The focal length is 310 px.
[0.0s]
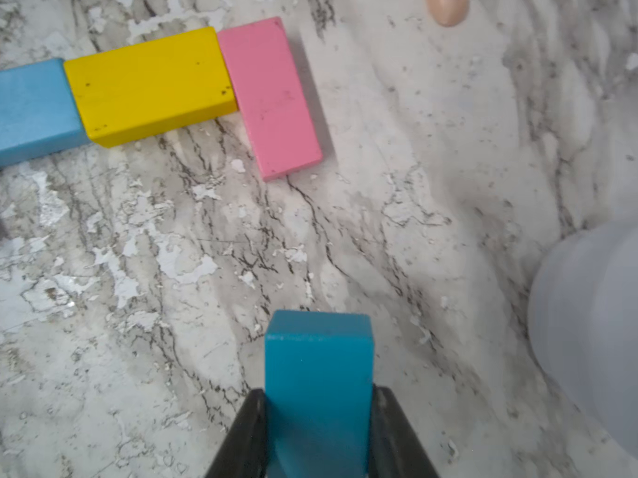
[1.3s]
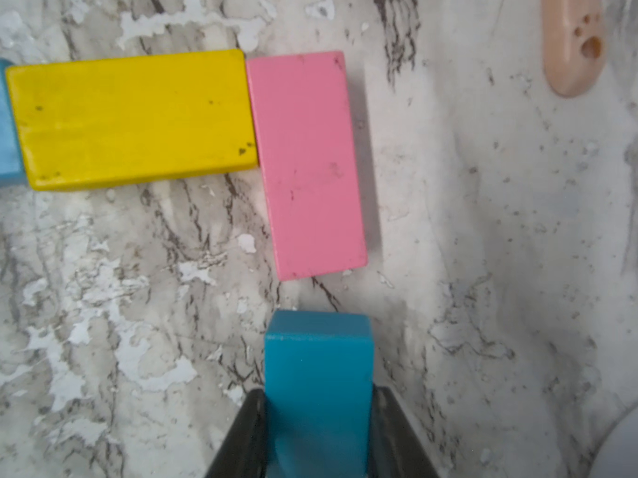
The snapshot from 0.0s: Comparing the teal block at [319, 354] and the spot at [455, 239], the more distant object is the spot at [455, 239].
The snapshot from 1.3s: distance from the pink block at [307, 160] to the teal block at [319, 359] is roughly five centimetres
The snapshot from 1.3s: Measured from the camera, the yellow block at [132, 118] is eight centimetres away.
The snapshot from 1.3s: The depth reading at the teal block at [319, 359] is eight centimetres.
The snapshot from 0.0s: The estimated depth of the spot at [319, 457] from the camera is nine centimetres.
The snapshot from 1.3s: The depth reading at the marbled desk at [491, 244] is twelve centimetres.
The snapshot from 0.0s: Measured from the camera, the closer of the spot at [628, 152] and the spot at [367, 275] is the spot at [367, 275].
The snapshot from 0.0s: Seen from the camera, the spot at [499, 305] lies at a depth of eighteen centimetres.
